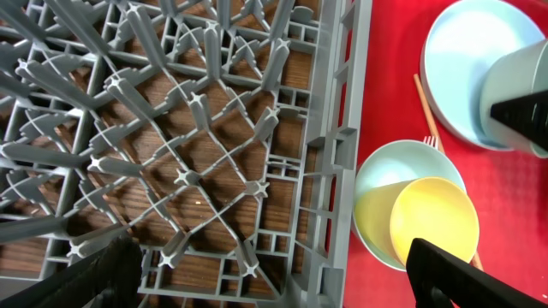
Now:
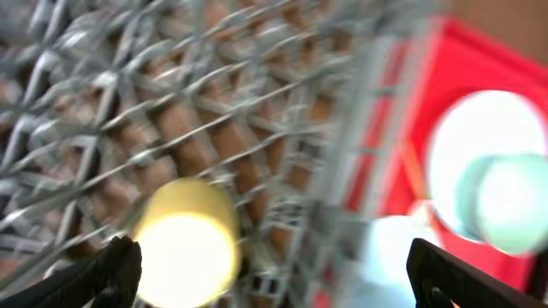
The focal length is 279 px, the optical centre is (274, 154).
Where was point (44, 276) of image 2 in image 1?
[44, 252]
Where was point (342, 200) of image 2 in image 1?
[327, 130]
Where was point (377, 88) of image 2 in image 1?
[339, 21]
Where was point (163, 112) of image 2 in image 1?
[147, 87]
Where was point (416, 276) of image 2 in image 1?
on the gripper
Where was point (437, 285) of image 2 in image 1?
on the gripper
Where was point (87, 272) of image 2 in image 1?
on the gripper
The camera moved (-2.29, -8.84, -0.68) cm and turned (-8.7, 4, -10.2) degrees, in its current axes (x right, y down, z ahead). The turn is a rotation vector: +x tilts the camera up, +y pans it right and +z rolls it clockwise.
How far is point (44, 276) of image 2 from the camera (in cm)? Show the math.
Match in image 1: (44, 252)
Lens distortion: small
With the camera's turn undone = (44, 252) rotated by (8.7, -4, 10.2) degrees = (6, 167)
Parallax in y = 167 − 276 = -109 px
Pixels from centre = 167 − 154 = 13 px
Depth = (focal length × move down − pixels from centre × move ahead) / parallax = (279 × (-8.84) − 13 × (-0.68)) / (-109) = (-2466.36 − (-8.84)) / (-109) = -2457.52 / (-109) = 22.5 cm
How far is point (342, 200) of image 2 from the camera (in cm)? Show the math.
Match in image 1: (327, 130)
Lens distortion: small
With the camera's turn undone = (327, 130) rotated by (8.7, -4, 10.2) degrees = (315, 95)
Parallax in y = 95 − 200 = -105 px
Pixels from centre = 95 − 154 = -59 px
Depth = (focal length × move down − pixels from centre × move ahead) / parallax = (279 × (-8.84) − (-59) × (-0.68)) / (-105) = (-2466.36 − 40.12) / (-105) = -2506.48 / (-105) = 23.9 cm
